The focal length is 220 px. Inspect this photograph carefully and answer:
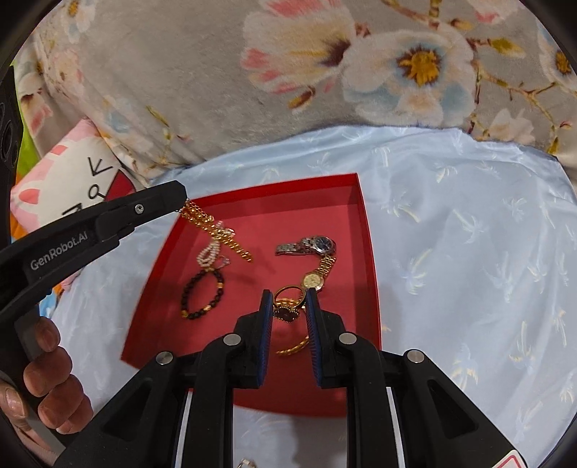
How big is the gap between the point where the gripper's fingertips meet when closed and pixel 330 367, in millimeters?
63

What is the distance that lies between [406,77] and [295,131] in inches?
8.62

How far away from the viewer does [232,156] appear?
0.40 m

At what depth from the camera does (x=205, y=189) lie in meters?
0.37

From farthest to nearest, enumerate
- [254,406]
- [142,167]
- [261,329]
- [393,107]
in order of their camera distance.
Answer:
[142,167]
[393,107]
[254,406]
[261,329]

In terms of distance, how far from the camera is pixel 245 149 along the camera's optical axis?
390mm

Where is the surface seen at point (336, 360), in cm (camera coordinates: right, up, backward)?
(1.7, -4.3, -7.1)

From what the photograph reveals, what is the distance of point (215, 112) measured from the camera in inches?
13.52

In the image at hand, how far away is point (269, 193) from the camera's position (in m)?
0.28

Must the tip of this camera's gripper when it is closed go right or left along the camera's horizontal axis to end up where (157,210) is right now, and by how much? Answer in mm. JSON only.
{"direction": "left", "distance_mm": 74}

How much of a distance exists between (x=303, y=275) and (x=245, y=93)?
0.30m

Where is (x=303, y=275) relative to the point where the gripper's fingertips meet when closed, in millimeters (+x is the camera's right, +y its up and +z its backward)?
(13, 1, -103)

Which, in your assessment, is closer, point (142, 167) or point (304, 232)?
point (304, 232)

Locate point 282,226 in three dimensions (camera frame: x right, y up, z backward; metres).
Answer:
(-0.009, 0.020, -0.284)

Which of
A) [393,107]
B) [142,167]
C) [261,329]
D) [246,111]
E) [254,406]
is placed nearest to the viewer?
[261,329]

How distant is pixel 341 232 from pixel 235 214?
0.503 ft

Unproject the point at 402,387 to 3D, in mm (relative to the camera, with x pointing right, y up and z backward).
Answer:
(41, -53, -61)

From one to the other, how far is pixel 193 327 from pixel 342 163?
0.919 feet

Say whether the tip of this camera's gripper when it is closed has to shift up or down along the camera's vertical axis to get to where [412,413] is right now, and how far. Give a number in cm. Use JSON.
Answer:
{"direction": "down", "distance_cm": 1.7}

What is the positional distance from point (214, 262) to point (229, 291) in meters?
0.05

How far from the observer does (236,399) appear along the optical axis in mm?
163

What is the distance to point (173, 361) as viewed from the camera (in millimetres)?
63

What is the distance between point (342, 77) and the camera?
0.841 ft

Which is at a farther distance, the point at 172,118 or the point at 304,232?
the point at 172,118

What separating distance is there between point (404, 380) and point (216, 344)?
0.07 meters

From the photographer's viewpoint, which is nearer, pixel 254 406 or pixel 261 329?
pixel 261 329

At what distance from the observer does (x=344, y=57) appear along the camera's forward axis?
22.4 cm
